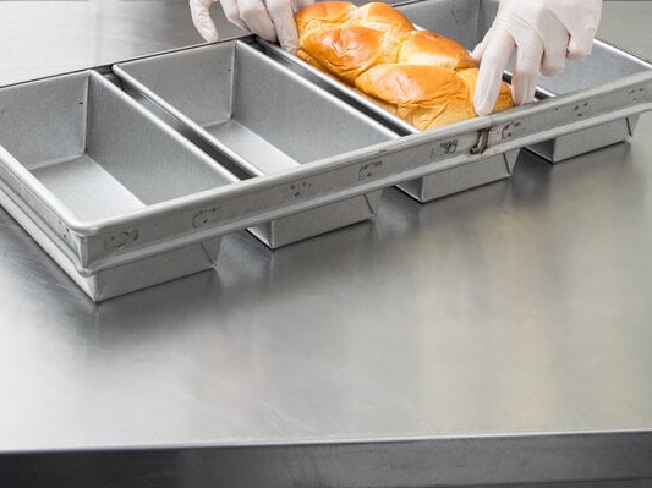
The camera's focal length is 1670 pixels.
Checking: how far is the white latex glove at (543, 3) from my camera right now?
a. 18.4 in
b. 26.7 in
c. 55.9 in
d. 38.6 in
c.
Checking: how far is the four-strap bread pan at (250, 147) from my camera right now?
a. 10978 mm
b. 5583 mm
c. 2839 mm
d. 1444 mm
d.
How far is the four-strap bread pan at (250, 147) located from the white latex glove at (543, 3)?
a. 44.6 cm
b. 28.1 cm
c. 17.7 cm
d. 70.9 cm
b.
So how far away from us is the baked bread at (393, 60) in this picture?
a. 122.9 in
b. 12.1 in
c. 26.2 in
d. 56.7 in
d.
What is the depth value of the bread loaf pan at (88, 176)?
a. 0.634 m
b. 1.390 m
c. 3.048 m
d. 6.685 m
b.
